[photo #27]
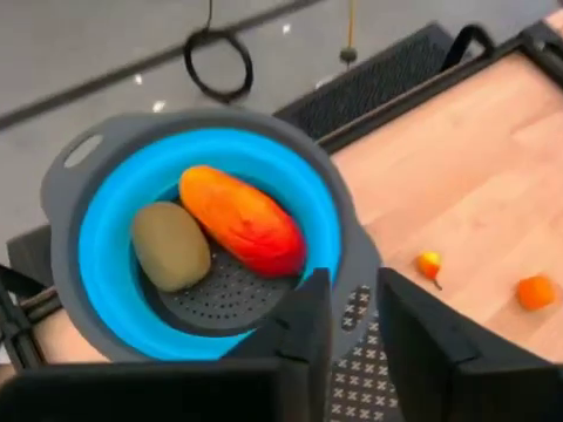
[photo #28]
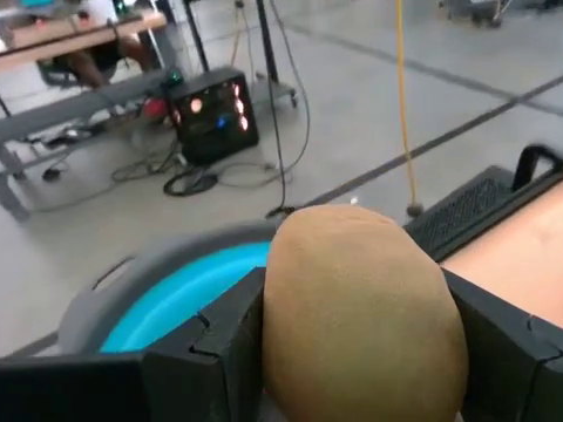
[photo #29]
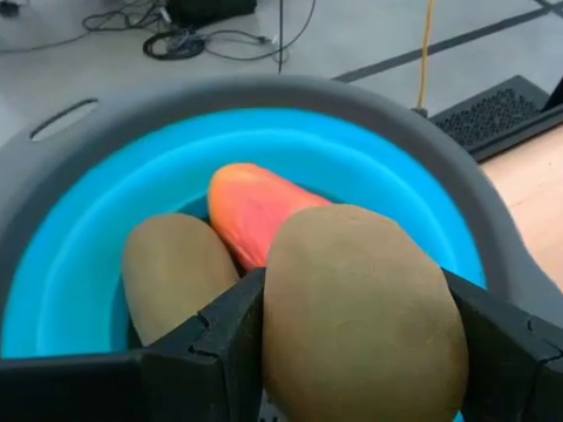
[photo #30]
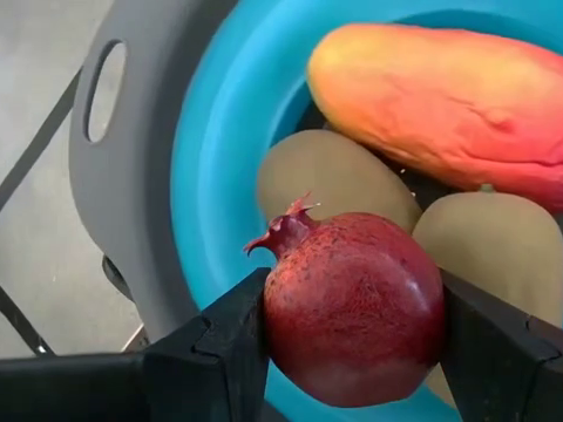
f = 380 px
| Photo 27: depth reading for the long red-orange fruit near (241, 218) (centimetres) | 28.8 |
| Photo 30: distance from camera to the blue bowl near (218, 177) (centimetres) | 14.0 |
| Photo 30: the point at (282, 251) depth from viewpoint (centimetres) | 9.6 |
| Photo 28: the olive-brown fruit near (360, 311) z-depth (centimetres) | 7.4 |
